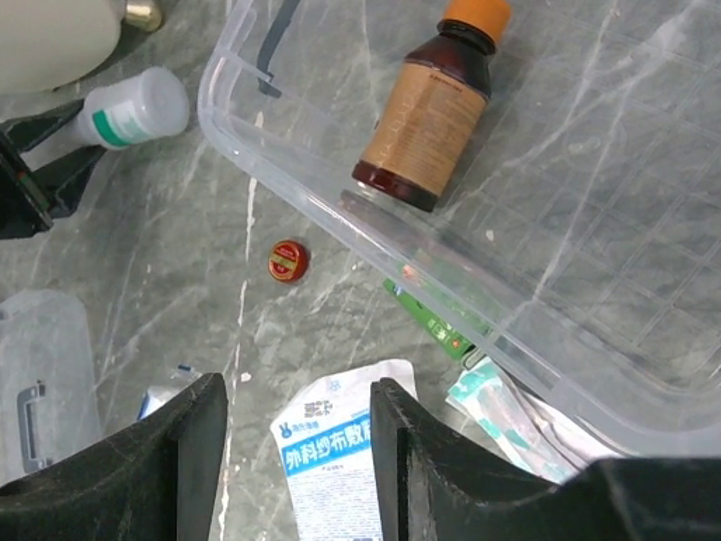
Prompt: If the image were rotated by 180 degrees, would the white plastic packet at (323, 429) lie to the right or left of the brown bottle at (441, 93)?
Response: right

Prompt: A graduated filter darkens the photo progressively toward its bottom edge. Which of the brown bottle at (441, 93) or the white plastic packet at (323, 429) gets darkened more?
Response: the white plastic packet

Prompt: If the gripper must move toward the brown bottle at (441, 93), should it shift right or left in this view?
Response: right

